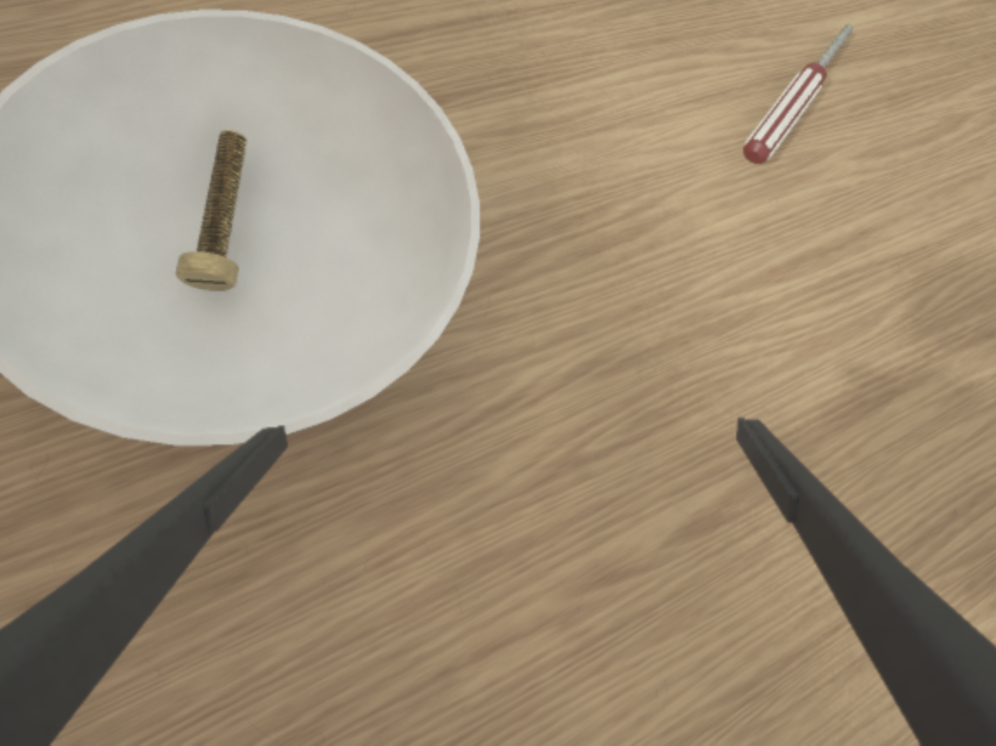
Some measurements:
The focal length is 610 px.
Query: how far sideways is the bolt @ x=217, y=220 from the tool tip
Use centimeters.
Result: Something like 11.0 cm left.
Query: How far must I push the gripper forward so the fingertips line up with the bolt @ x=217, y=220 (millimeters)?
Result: It's 92 mm.
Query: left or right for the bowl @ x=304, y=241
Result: Going by the photo, left.
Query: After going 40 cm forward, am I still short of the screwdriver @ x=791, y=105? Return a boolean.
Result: false
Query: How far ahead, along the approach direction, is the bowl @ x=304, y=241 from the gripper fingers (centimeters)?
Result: Approx. 11.2 cm.
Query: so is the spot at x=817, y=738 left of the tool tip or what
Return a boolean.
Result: false
